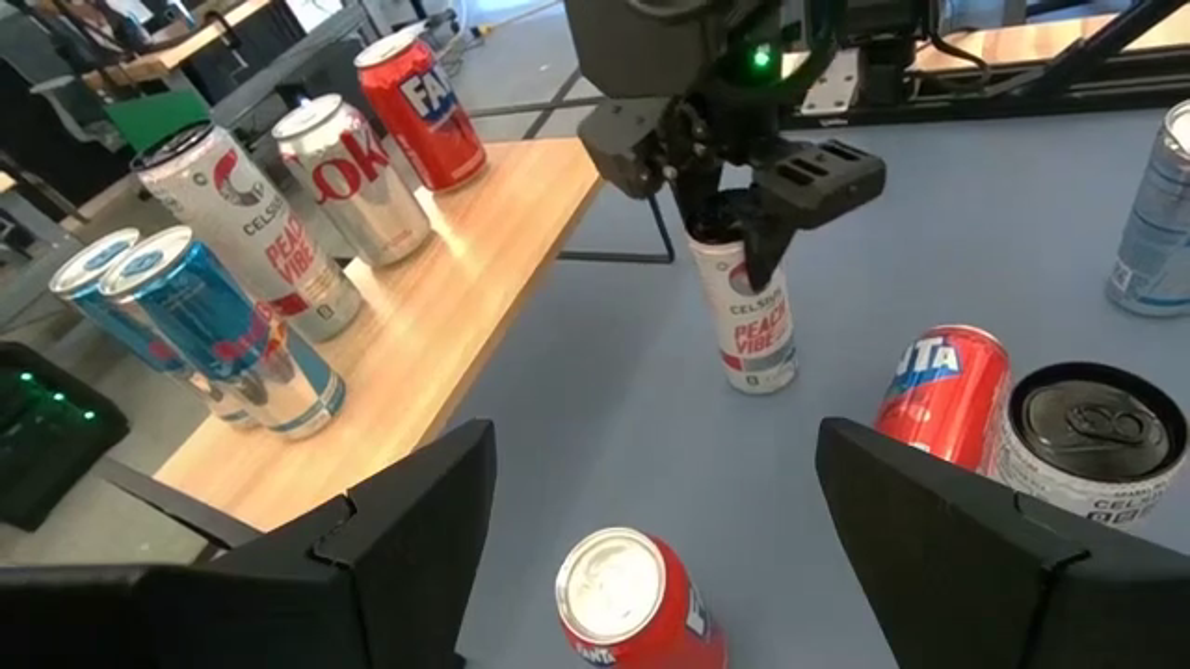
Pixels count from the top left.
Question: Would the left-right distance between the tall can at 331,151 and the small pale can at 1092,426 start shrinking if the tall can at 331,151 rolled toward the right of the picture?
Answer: yes

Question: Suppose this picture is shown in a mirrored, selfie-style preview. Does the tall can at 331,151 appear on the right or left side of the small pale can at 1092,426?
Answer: right

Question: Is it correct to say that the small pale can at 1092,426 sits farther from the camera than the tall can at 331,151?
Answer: no

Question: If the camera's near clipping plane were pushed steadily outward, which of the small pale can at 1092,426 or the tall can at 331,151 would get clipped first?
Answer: the small pale can

